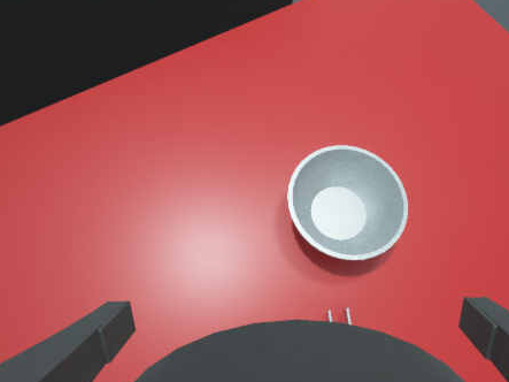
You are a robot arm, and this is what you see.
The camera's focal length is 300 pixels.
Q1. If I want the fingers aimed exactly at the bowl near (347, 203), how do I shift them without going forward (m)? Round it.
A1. 0.04 metres right / 0.00 metres up

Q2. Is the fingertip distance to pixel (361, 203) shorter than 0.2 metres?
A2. Yes

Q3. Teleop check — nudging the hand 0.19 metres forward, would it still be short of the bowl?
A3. No

